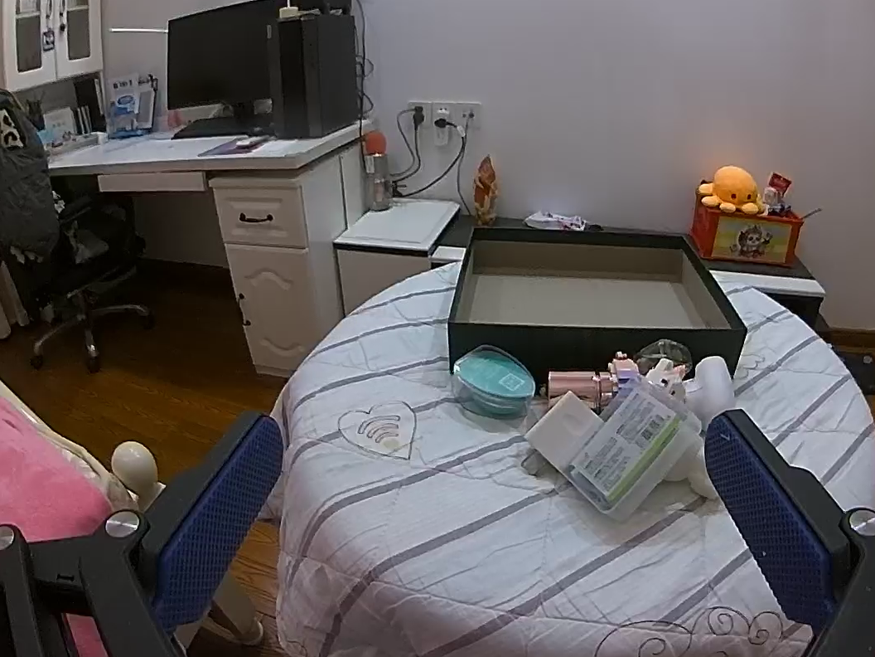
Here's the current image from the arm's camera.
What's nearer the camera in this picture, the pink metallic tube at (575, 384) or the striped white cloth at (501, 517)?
The striped white cloth is nearer.
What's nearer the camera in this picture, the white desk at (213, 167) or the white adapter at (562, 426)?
The white adapter is nearer.
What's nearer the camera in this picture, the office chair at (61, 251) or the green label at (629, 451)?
The green label is nearer.
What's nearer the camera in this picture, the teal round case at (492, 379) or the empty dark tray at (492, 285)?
The teal round case is nearer.
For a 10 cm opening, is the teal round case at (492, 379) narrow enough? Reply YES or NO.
YES
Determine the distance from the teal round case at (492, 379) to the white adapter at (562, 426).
Roughly 80 mm.
